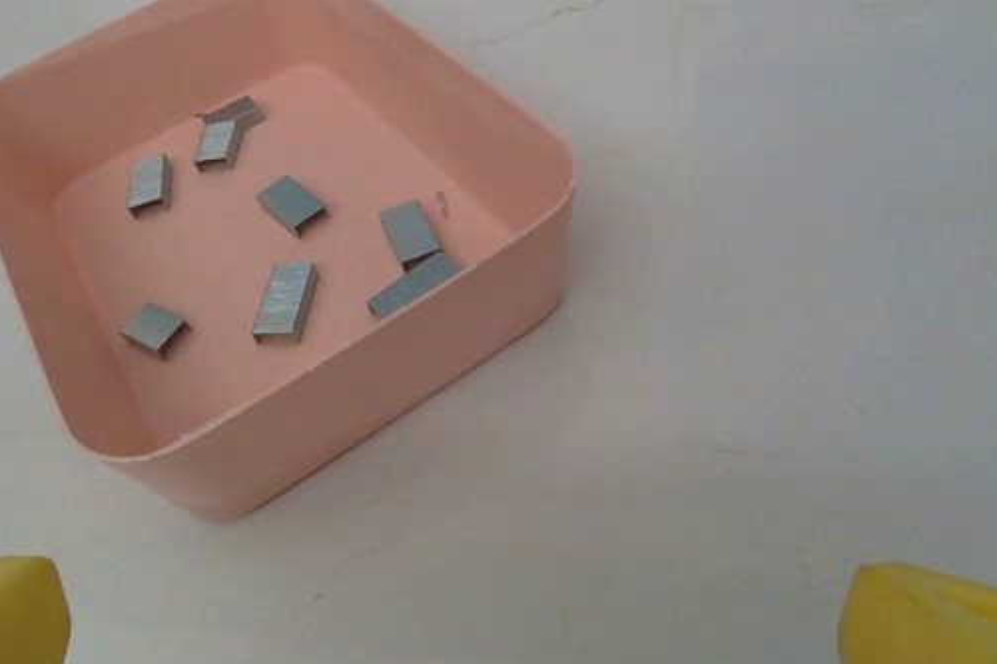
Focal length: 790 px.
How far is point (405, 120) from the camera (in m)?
0.26
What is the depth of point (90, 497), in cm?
20.3
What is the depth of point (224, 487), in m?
0.17
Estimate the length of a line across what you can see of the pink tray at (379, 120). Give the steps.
Actual size: about 13.4 cm
Edges: (34, 339), (509, 102)
Size in the image = sqrt((509 - 34)^2 + (339 - 102)^2) = 531 px
